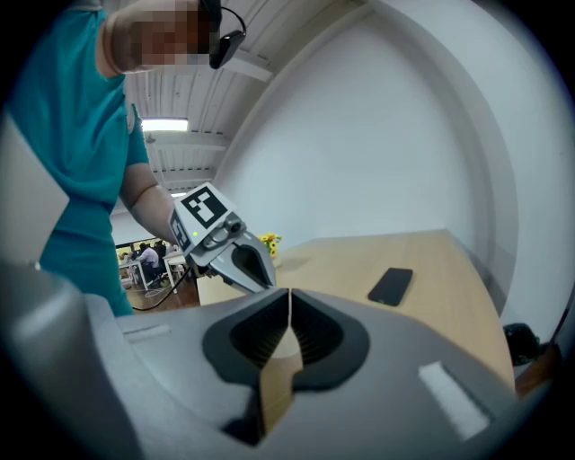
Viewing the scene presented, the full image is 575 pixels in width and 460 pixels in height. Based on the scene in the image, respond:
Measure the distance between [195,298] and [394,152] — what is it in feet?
10.491

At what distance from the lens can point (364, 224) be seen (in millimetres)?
870

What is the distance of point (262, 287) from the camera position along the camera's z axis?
0.189 meters

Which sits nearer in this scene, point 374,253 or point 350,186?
point 374,253

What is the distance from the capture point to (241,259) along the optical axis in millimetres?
228

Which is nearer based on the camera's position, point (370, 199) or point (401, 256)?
point (401, 256)

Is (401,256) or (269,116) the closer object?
(401,256)

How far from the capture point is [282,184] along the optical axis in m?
1.430

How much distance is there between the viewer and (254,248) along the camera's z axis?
222mm

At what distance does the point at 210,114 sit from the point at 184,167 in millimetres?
2005

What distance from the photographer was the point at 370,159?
74.2 centimetres

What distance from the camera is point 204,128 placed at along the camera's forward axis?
1896 mm

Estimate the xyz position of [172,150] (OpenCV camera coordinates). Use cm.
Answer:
(-245.0, -162.5, 212.9)

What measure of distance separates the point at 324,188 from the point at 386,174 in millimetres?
475

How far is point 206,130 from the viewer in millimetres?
1961

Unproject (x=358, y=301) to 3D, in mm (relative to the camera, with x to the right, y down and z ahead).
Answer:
(155, 167, 263)

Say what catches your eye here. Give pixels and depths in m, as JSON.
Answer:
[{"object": "phone", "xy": [391, 286], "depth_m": 0.261}]

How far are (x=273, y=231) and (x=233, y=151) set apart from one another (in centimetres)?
180.6
